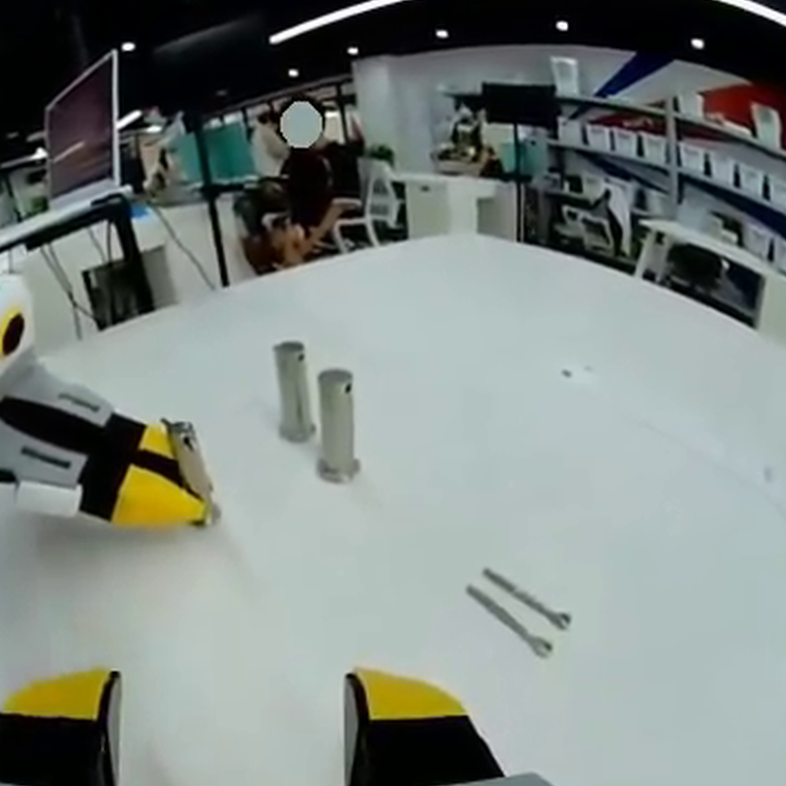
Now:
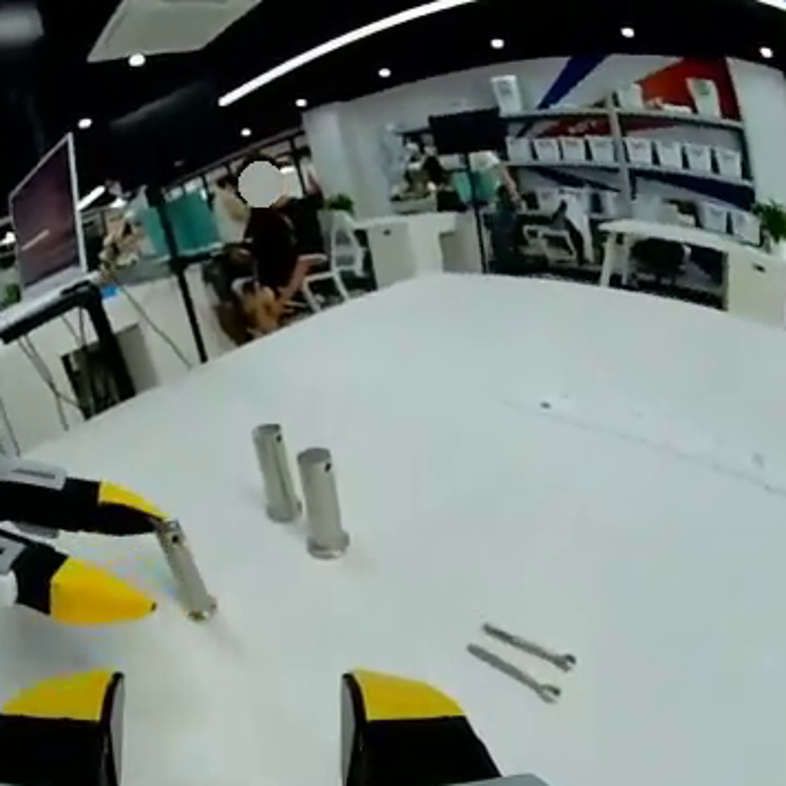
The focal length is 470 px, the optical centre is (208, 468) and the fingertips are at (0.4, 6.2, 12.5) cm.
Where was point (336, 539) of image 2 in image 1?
[347, 464]
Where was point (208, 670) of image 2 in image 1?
[209, 581]
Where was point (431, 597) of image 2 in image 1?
[435, 535]
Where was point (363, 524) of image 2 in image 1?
[372, 454]
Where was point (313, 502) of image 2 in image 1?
[328, 424]
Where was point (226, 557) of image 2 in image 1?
[235, 466]
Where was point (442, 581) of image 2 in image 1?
[447, 521]
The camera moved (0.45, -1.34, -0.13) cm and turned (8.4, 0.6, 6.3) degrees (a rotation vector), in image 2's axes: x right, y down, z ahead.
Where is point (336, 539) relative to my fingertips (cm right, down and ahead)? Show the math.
Same point in image 1: (347, 464)
Lens distortion: too large to triangulate
Depth by eye ≈ 26.5 cm
Right of the camera ≈ 7.5 cm
Down from the camera ≈ 4.2 cm
From the fingertips = (right, down, depth) - fingertips = (7.5, 4.2, 26.5) - (0.4, 6.2, 12.5) = (7.1, -2.0, 14.0) cm
Between the fingers? no
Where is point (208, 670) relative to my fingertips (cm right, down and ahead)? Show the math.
Same point in image 1: (209, 581)
Lens distortion: too large to triangulate
Depth by eye ≈ 22.1 cm
Right of the camera ≈ 0.0 cm
Down from the camera ≈ 10.1 cm
From the fingertips = (right, down, depth) - fingertips = (0.0, 10.1, 22.1) - (0.4, 6.2, 12.5) = (-0.4, 3.9, 9.6) cm
Between the fingers? no
